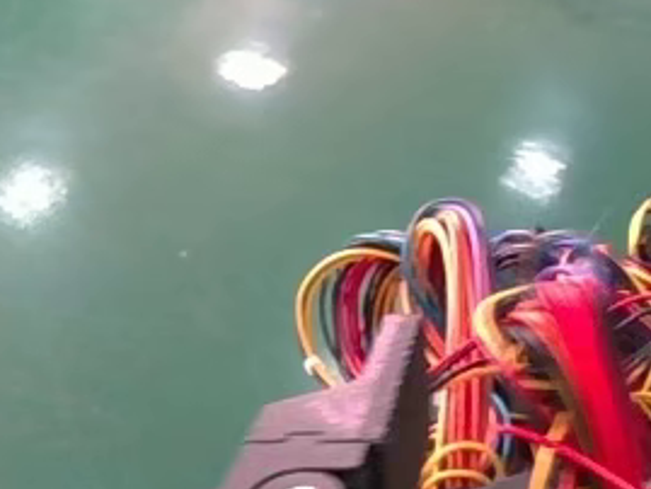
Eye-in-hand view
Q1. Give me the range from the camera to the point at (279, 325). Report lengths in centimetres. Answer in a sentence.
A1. That's 190cm.

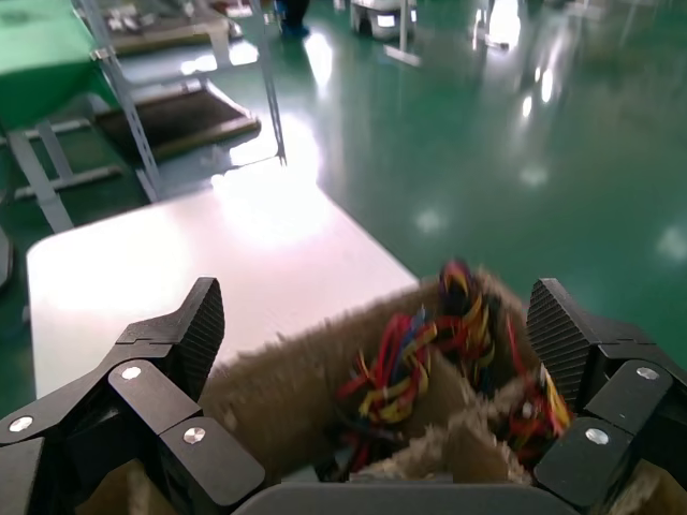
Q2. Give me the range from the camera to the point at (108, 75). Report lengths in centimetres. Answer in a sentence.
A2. That's 132cm.

